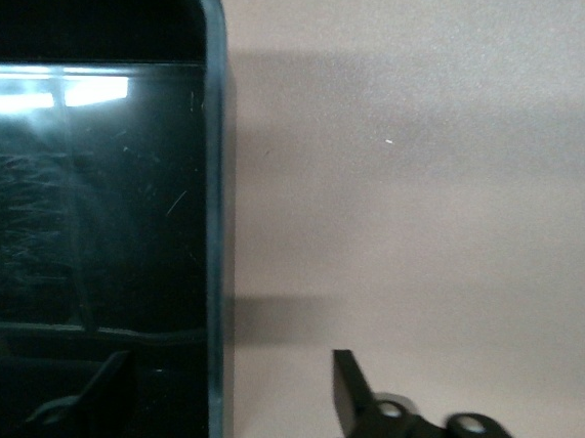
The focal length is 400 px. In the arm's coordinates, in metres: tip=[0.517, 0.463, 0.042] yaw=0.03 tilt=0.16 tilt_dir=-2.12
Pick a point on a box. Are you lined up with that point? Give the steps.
Box: pixel (215, 176)
Spot straight below the gripper: (245, 313)
Offset right in the picture ≈ 0.007 m (as if seen from straight overhead; perspective puts the point's pixel left of the landing spot)
Offset up in the picture ≈ 0.085 m
Picture right, in the arm's axes = (cos(yaw), sin(yaw)) = (cos(0.03), sin(0.03)) = (1.000, 0.030)
Picture up, in the arm's axes = (-sin(yaw), cos(yaw)) = (-0.030, 1.000)
Move = offset right × picture right + offset up × picture up = 0.007 × (1.000, 0.030) + 0.085 × (-0.030, 1.000) = (0.004, 0.085) m
New position = tip + move = (0.517, 0.463) + (0.004, 0.085) = (0.521, 0.548) m
Distance to move = √(0.004² + 0.085²) = 0.085 m
Lined up (within 0.02 m)? 0.085 ≥ 0.02, so no
